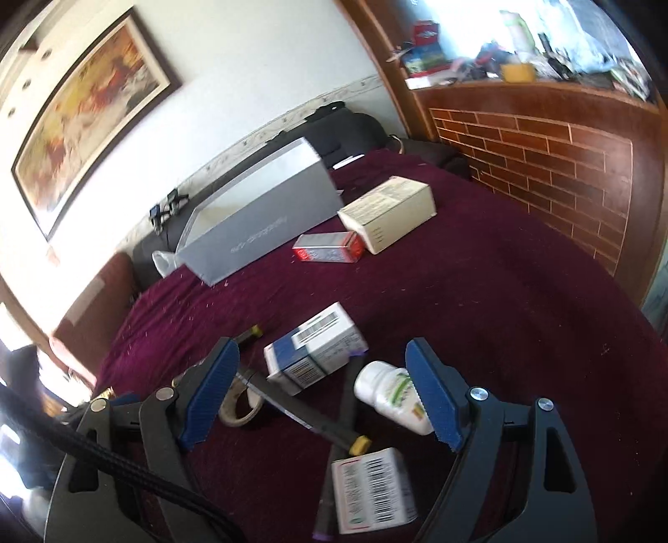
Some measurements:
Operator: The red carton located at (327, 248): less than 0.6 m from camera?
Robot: yes
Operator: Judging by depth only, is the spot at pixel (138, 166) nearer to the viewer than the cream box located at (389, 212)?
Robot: no
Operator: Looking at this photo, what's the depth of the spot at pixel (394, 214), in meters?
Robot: 0.278 m
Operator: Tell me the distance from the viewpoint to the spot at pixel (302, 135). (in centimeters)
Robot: 133.4 cm
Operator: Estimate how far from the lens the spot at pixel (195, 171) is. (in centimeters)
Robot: 146.5 cm
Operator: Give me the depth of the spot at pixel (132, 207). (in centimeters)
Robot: 146.5 cm
